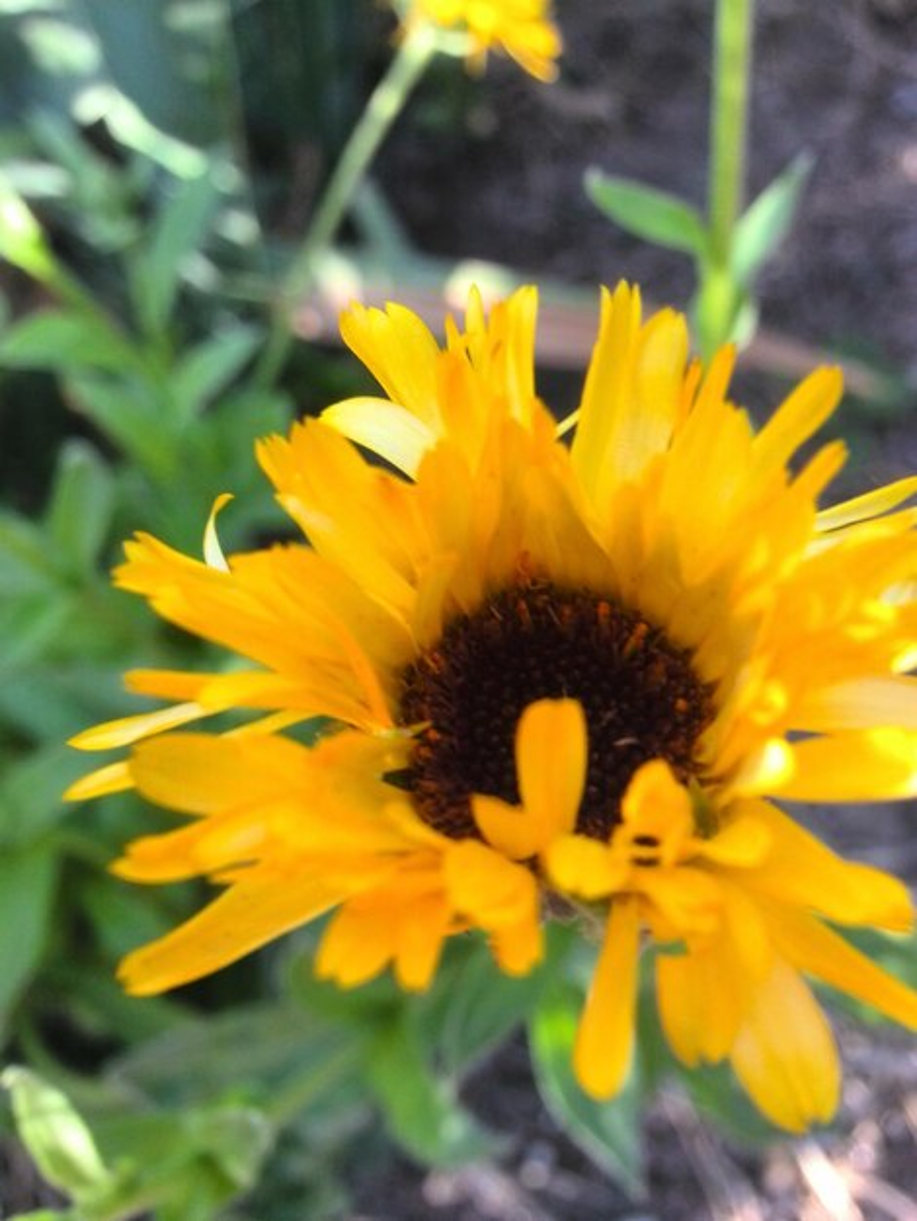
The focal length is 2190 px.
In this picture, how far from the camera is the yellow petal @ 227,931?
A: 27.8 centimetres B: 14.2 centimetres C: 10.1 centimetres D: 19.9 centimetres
B: 14.2 centimetres
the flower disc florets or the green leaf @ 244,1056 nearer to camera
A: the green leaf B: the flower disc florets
B: the flower disc florets
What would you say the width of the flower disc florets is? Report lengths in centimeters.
2.1 centimetres.
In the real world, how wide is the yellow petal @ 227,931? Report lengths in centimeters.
0.4 centimetres.
